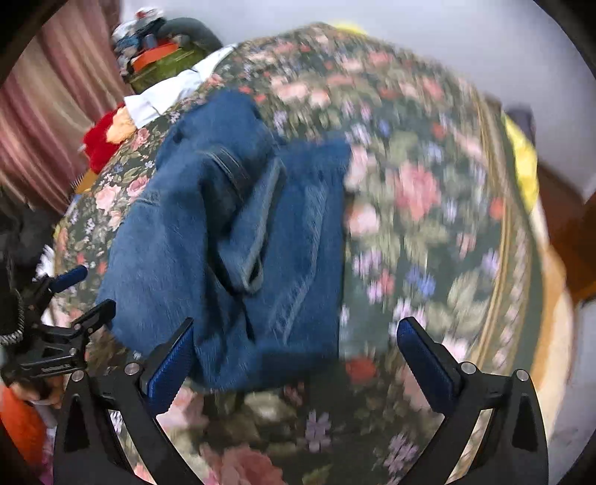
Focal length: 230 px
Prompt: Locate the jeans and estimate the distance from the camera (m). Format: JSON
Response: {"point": [222, 245], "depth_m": 0.158}

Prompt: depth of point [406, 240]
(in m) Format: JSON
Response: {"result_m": 0.176}

